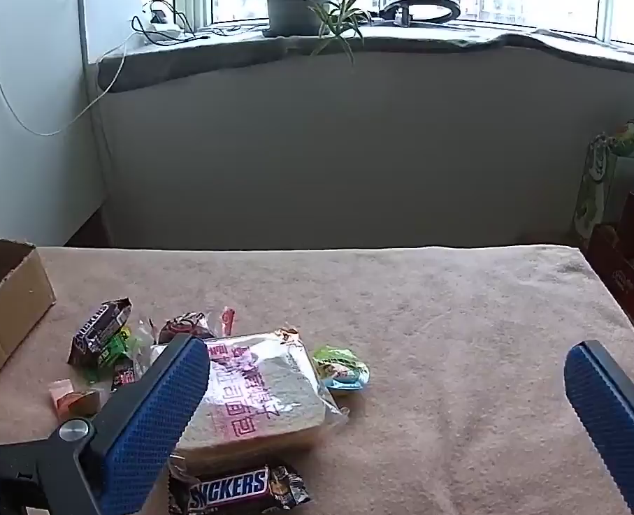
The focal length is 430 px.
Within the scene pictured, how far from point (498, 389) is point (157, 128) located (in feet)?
2.661

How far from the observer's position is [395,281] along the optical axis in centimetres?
41.4

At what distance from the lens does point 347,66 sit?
0.752 metres

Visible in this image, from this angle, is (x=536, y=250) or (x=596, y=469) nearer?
(x=596, y=469)

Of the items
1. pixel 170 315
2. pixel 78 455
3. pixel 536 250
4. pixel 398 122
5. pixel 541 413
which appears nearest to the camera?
pixel 78 455

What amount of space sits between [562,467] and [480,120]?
72.6cm

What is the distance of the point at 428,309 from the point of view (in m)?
0.376

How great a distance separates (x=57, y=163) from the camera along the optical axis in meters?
0.736

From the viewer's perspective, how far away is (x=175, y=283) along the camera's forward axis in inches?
16.89

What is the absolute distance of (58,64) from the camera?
2.253 ft

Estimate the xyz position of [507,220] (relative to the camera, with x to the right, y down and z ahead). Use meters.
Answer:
(0.430, -0.081, 0.911)

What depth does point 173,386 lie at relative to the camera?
97 mm

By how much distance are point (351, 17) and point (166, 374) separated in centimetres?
70.3

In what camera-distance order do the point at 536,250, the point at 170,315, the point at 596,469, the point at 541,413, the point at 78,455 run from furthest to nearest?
1. the point at 536,250
2. the point at 170,315
3. the point at 541,413
4. the point at 596,469
5. the point at 78,455

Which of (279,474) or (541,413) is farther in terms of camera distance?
(541,413)

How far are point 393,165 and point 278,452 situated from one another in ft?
2.292

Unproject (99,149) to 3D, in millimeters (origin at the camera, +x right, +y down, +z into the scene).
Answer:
(-504, -230, 873)

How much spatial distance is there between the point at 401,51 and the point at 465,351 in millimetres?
613

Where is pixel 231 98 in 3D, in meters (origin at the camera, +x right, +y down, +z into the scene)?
(-0.177, -0.306, 0.798)

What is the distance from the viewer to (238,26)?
4.072 feet

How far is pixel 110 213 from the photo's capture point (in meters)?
0.961

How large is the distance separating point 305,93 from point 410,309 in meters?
0.554

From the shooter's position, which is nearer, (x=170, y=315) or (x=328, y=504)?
(x=328, y=504)
